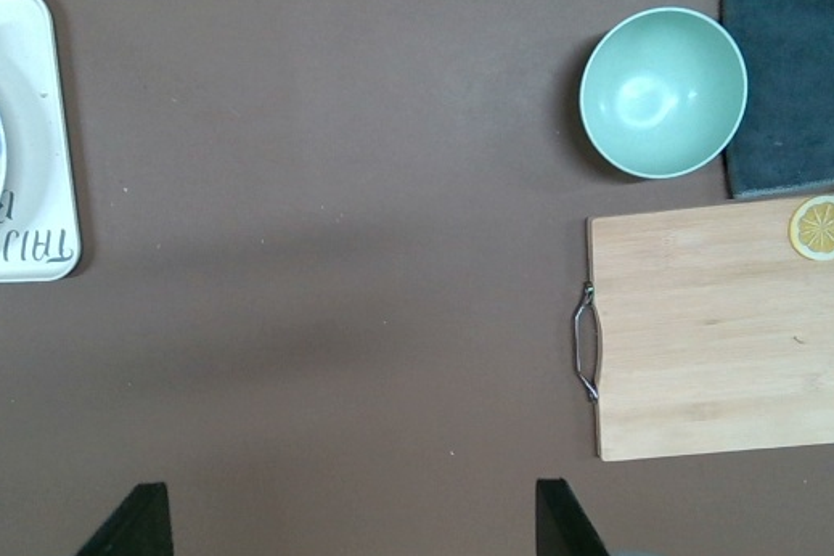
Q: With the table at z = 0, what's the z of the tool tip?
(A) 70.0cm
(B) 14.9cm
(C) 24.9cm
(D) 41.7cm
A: D
